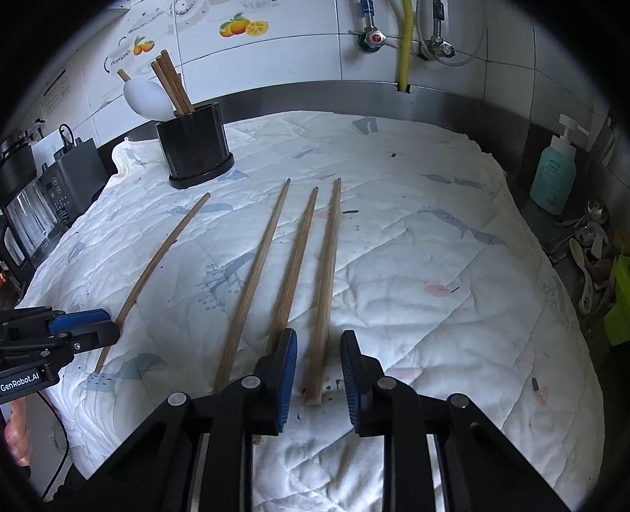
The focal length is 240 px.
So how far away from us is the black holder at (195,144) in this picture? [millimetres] About 291 mm from the camera.
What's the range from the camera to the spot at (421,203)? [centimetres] Depth: 23.3 cm.
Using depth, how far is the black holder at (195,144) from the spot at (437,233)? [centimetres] Around 32.7 cm, point to point.
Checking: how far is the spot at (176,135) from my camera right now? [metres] About 0.271 m.
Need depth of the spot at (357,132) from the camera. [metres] 0.402 m from the camera.
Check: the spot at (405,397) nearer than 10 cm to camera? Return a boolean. True
